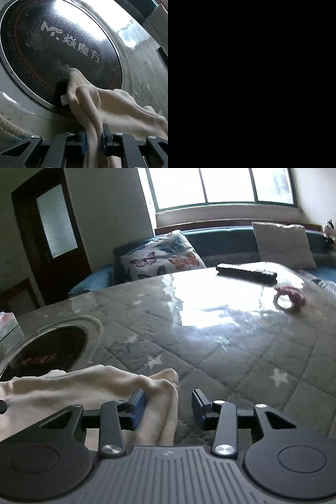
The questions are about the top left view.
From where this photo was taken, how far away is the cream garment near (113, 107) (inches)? 7.5 in
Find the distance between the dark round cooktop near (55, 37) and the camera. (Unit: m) 0.216 m
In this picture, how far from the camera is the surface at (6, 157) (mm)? 67 mm
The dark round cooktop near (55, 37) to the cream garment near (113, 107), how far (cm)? 12.9 cm
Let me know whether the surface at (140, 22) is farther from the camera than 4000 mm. nope
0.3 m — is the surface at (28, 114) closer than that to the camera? yep
